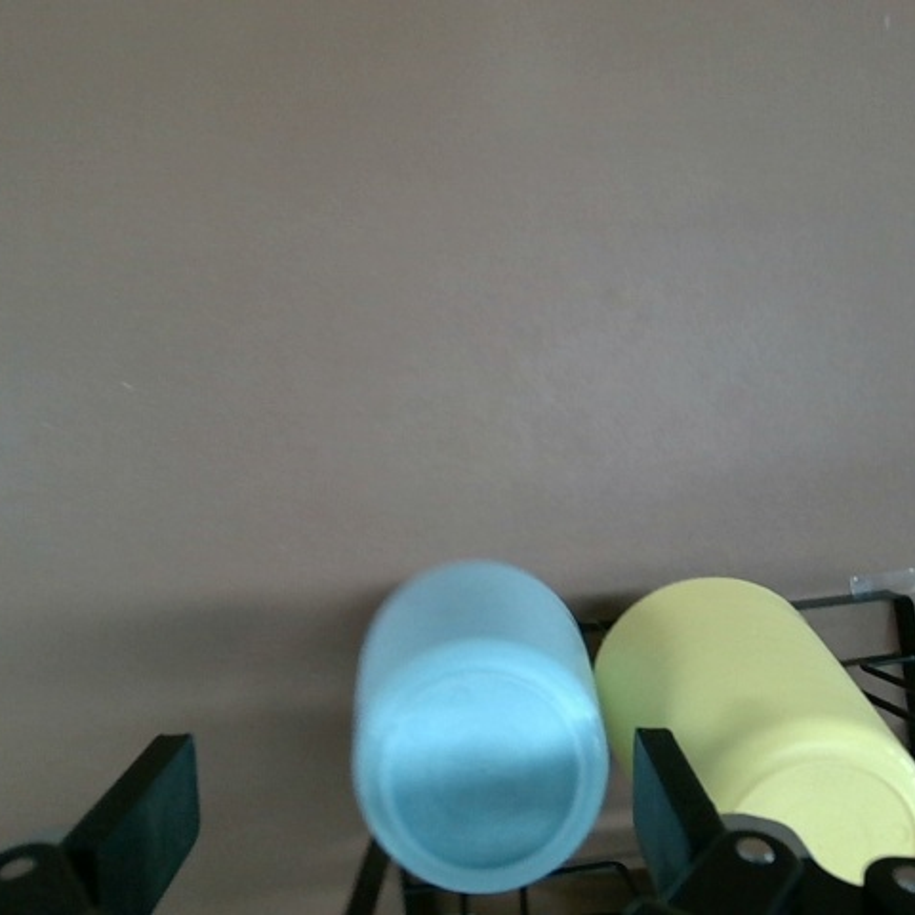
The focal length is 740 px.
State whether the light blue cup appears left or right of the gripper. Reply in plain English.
That's right.
